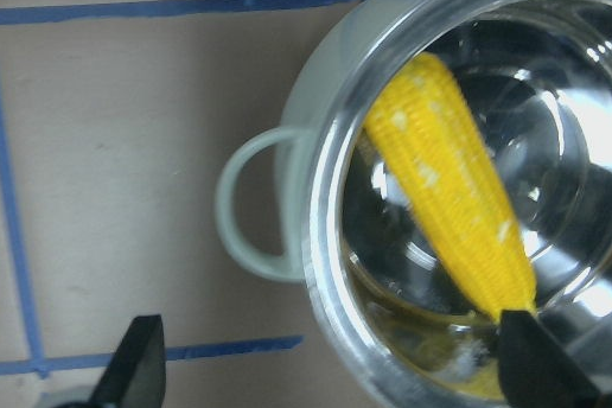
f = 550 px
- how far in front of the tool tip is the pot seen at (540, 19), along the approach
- about 0.201 m
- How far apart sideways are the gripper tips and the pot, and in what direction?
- 0.147 m to the right
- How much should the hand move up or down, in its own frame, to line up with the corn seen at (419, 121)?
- 0.044 m up
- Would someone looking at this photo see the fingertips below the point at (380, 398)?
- no
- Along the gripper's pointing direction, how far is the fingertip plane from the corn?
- about 0.160 m
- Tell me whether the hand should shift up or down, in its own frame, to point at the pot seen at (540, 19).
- up
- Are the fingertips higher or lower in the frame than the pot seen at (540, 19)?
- lower
